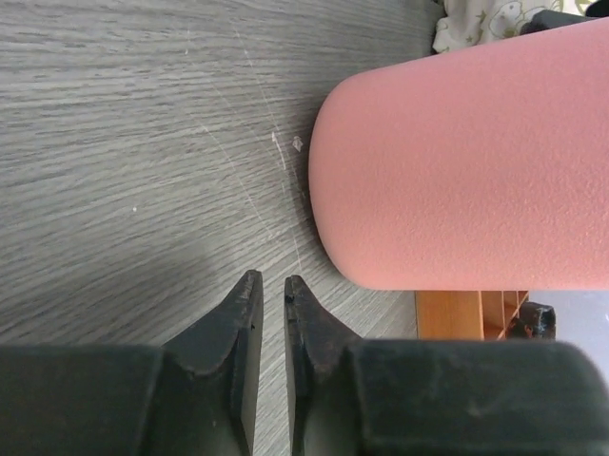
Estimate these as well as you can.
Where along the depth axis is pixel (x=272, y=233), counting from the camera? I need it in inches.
About 7.1 inches.

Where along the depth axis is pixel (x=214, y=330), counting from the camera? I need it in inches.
About 3.5 inches.

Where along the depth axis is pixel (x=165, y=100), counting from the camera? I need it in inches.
About 5.3 inches.

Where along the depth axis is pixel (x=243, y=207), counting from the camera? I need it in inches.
About 6.5 inches.

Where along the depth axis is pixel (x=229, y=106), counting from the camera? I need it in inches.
About 6.4 inches.

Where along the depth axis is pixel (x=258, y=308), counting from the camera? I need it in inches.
About 5.0 inches.

